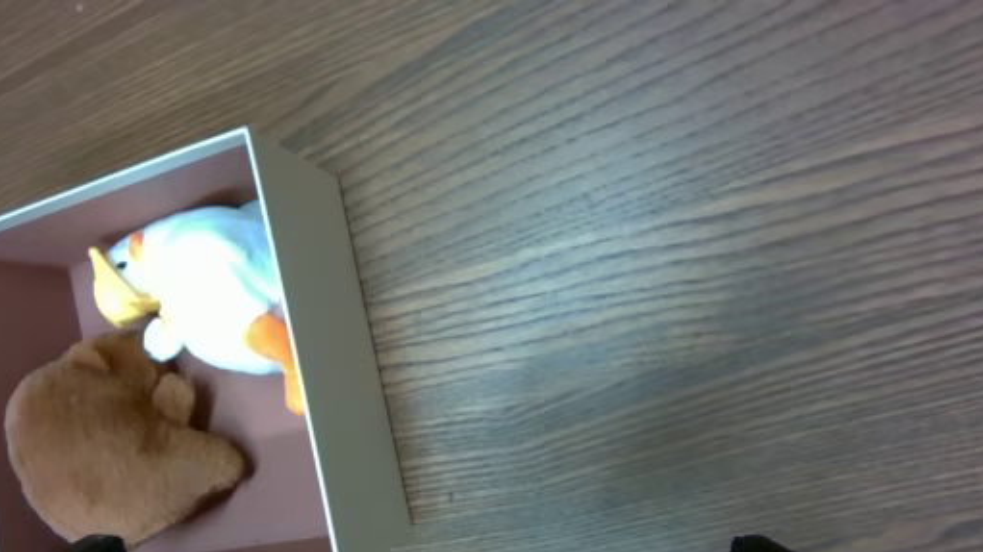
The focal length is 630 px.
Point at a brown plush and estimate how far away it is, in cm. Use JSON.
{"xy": [116, 464], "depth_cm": 29.3}
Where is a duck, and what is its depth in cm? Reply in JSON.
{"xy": [187, 270], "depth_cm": 27.4}
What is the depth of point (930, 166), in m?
0.260
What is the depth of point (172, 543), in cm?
36.8
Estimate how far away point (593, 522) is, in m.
0.302
